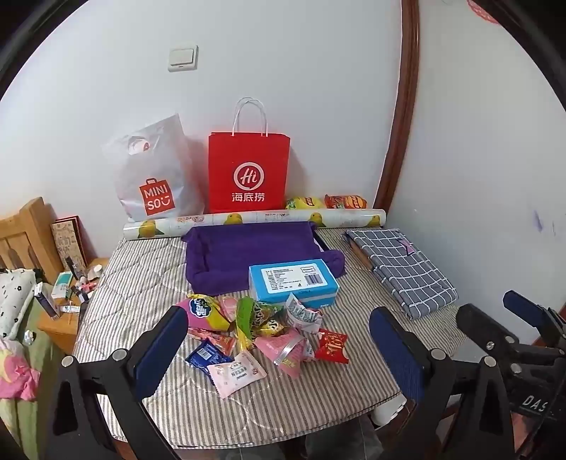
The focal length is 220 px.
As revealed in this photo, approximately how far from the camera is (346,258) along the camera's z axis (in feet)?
1.883

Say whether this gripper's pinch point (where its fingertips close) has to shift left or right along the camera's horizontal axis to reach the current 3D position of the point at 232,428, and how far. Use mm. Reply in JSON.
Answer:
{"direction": "left", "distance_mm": 62}

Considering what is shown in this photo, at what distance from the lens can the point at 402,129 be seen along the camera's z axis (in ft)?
2.195

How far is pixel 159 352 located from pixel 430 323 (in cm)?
52.2

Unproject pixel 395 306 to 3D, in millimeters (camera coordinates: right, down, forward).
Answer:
(263, 137, 429)

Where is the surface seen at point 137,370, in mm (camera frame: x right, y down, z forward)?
(-51, 45, 56)

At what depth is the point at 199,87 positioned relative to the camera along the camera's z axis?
48.4 centimetres

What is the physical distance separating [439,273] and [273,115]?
0.698 meters

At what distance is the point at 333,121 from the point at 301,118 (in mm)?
118

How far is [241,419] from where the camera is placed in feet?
0.738

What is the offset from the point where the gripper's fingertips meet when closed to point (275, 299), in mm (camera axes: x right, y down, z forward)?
(-6, 56, 232)

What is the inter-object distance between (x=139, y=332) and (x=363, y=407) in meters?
0.398

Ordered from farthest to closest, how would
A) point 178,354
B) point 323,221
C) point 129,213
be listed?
1. point 323,221
2. point 129,213
3. point 178,354

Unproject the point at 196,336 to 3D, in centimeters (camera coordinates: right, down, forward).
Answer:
(-13.0, 14.2, 30.3)

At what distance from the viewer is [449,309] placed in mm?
425

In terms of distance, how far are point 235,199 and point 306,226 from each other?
223mm

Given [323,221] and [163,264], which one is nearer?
[163,264]

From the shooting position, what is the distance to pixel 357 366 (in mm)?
310

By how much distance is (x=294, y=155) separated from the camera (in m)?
0.700

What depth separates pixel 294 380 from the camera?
28.7 centimetres

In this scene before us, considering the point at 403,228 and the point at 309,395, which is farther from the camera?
the point at 403,228

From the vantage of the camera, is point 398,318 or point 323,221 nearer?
point 398,318

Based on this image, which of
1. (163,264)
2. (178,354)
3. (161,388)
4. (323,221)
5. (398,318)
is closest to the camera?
(161,388)

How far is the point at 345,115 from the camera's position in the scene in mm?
647

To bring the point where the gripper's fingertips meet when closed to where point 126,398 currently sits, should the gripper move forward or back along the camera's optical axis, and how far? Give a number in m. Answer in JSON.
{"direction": "back", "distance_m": 0.089}

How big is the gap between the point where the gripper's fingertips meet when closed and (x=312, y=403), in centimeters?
23.7

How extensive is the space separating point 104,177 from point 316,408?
85.4cm
